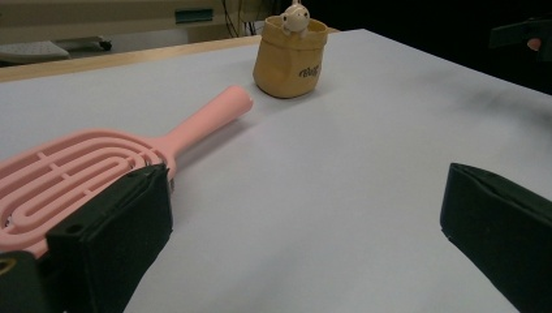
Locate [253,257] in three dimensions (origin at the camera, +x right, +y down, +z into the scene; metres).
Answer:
(-0.014, 0.062, 0.175)

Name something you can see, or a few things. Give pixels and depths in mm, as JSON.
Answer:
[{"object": "pouch", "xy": [290, 58], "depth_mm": 311}]

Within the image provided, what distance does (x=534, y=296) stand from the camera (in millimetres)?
63

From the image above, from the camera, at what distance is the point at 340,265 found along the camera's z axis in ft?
0.583

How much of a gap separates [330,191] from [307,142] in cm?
6.5

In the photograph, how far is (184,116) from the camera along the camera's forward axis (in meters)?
0.286

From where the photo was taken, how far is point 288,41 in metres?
0.301

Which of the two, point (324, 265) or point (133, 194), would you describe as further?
point (324, 265)

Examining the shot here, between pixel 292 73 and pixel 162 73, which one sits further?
pixel 162 73

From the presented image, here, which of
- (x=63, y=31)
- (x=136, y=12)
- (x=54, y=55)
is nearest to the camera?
(x=63, y=31)

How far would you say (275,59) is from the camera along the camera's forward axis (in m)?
0.318

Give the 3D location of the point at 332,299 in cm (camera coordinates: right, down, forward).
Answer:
(3.2, 8.1, 16.0)

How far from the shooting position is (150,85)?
12.93 inches

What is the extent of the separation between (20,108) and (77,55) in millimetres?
1795

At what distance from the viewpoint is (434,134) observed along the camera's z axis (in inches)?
12.73

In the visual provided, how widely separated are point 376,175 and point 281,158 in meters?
0.086

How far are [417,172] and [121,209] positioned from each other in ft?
0.849

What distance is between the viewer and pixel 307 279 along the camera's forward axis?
0.167 m
